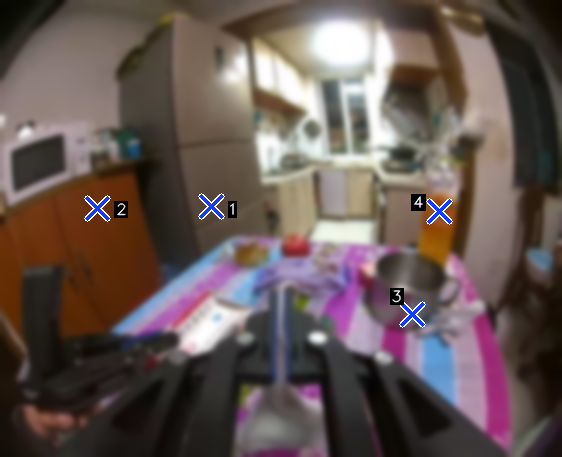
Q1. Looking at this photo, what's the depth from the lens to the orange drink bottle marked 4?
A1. ~35.7 centimetres

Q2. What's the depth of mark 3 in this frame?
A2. ~29.1 centimetres

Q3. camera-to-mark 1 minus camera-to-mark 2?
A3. ~30.1 centimetres

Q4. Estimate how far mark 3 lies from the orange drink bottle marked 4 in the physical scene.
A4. ~22.5 centimetres

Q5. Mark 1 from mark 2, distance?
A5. ~51.8 centimetres

